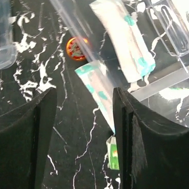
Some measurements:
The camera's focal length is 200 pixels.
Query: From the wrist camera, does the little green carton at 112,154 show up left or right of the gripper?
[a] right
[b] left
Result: [a] right
